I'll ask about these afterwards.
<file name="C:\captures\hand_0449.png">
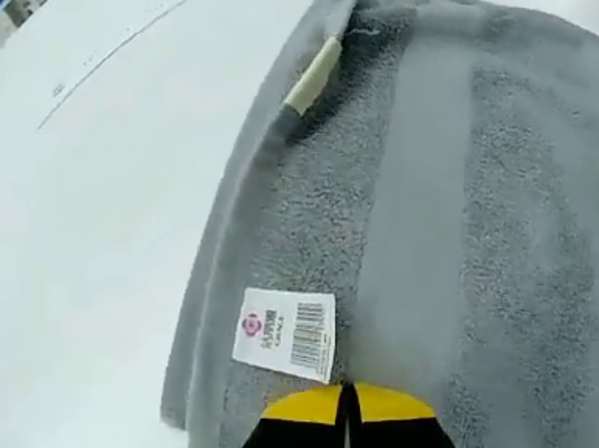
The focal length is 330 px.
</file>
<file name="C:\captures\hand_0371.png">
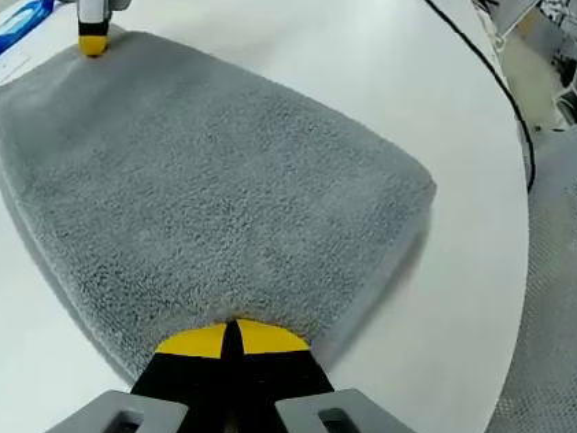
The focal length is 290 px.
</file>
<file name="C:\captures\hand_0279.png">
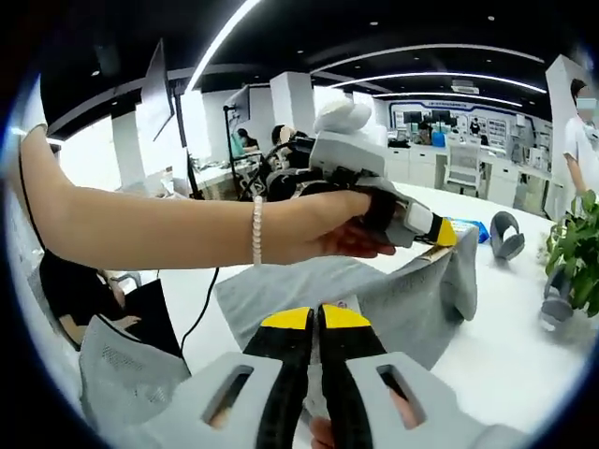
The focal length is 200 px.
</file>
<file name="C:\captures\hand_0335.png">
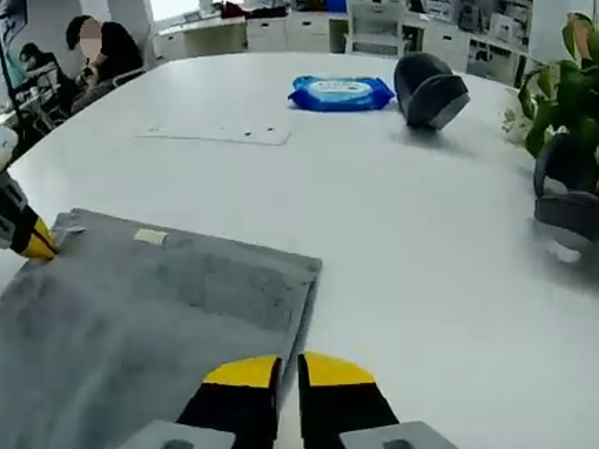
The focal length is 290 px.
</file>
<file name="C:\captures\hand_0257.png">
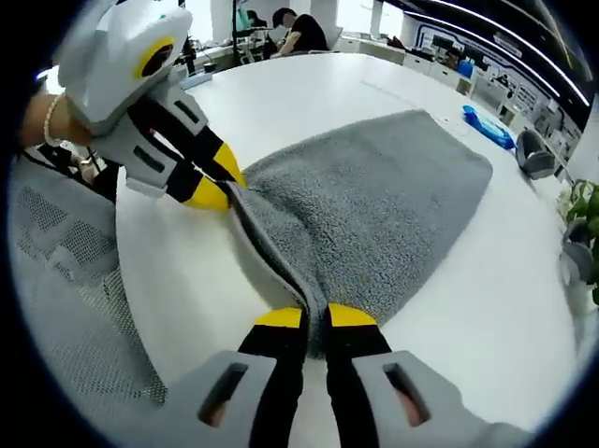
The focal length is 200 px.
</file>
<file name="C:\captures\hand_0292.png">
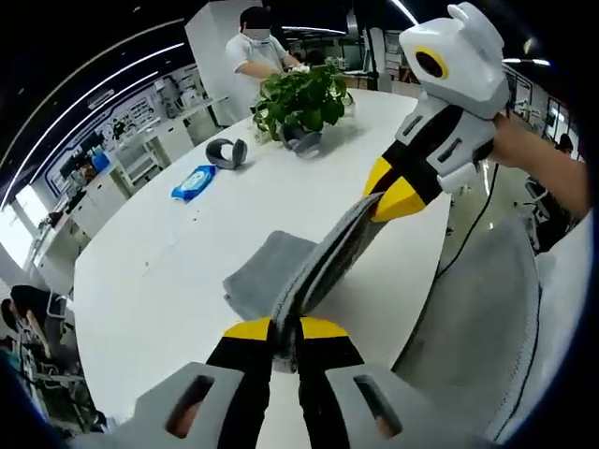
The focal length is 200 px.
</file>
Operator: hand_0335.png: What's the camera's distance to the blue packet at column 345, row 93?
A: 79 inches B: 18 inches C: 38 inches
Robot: B: 18 inches
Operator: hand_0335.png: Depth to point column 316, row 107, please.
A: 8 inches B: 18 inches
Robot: B: 18 inches
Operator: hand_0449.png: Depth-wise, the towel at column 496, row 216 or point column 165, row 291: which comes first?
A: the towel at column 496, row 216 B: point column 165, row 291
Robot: A: the towel at column 496, row 216
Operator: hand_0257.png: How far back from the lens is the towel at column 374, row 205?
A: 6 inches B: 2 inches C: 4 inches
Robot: A: 6 inches
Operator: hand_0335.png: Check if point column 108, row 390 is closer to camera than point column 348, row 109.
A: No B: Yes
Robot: B: Yes
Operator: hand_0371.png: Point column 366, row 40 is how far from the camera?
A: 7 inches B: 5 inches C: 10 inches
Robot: C: 10 inches
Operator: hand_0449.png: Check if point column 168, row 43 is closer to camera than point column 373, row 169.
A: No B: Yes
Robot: A: No
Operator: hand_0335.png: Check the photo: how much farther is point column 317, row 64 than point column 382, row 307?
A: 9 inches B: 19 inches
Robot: B: 19 inches
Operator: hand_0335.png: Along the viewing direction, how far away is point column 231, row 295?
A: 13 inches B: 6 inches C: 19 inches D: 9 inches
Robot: D: 9 inches
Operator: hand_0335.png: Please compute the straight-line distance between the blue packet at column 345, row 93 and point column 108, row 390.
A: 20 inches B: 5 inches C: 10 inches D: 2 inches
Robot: A: 20 inches
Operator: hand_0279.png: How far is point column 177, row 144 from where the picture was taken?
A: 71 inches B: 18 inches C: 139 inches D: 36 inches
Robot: C: 139 inches
